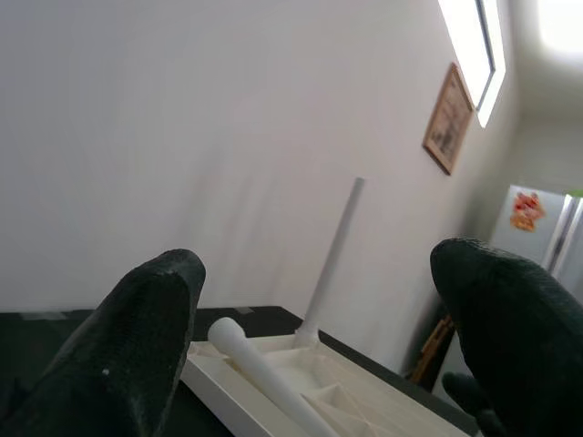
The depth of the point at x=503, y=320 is 7 cm.
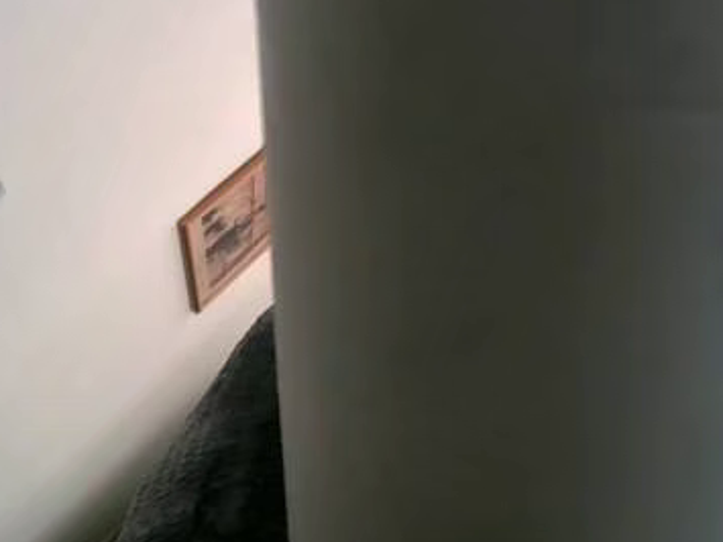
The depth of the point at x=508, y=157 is 5 cm.
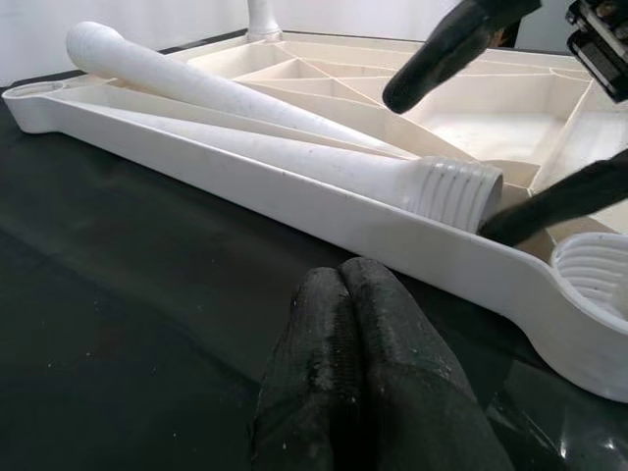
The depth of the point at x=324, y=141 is 25 cm.
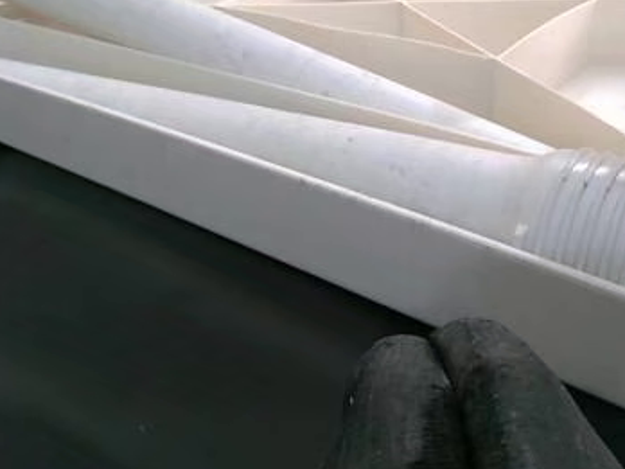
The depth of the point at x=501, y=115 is 29 cm.
